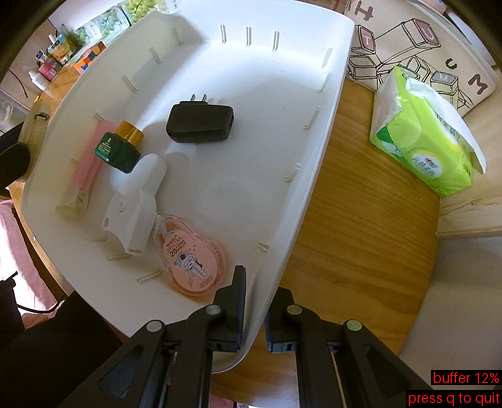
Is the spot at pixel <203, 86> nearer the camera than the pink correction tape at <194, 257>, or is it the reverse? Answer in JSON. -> {"value": "pink correction tape at <194, 257>"}
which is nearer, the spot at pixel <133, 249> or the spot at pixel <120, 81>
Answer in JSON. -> {"value": "spot at pixel <133, 249>"}
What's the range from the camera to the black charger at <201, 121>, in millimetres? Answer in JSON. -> {"value_mm": 147}
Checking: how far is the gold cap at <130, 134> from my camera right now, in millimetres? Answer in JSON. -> {"value_mm": 143}
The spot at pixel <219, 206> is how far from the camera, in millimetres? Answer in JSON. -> {"value_mm": 146}
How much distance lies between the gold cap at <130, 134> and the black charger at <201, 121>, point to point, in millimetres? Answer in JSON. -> {"value_mm": 72}
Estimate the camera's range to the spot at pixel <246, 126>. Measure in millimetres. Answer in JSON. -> {"value_mm": 154}
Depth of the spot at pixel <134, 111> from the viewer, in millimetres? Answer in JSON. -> {"value_mm": 157}
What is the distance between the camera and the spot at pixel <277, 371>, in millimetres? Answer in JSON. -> {"value_mm": 148}
